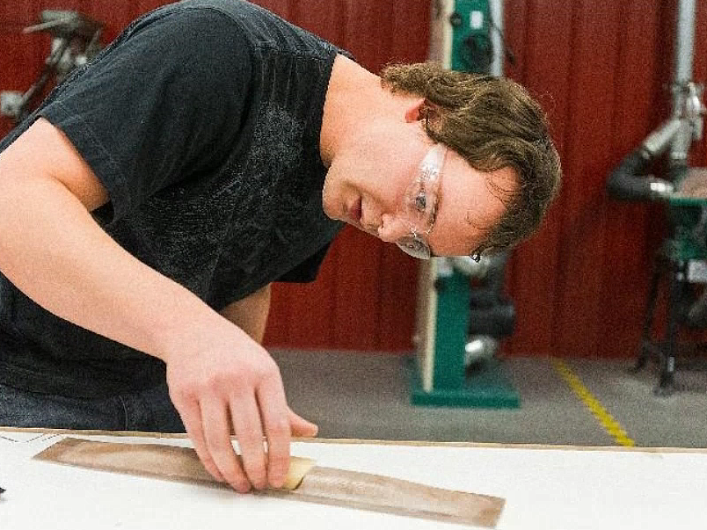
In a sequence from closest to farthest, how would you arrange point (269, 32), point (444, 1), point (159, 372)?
point (269, 32) → point (159, 372) → point (444, 1)

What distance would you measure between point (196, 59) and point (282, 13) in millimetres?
3283

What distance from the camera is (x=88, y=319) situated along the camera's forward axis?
2.76 ft

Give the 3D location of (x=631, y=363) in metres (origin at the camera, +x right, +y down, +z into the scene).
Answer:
(1.46, 0.52, 4.15)

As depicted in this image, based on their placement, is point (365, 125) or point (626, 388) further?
point (626, 388)

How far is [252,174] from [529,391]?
9.23ft

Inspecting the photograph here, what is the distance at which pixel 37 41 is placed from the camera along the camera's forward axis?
13.0ft

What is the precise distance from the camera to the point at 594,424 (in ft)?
10.5

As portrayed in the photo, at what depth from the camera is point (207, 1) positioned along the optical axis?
37.7 inches

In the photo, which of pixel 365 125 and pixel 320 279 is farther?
pixel 320 279

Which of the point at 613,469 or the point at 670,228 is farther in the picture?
the point at 670,228

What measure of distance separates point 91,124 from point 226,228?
305 mm

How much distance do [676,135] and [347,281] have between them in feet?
5.77

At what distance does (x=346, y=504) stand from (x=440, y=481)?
137mm

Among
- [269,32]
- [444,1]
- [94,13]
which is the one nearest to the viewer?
[269,32]

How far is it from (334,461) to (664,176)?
137 inches

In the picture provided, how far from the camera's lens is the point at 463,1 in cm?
325

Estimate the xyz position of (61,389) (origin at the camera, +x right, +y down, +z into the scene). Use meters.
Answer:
(-0.44, 0.19, 1.21)

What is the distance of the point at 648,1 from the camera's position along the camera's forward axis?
3.99 meters

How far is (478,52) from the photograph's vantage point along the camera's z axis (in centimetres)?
329

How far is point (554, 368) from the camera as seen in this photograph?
13.2 feet

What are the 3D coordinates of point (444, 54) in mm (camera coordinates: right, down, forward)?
(379, -878, 3287)

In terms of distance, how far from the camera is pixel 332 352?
417 cm
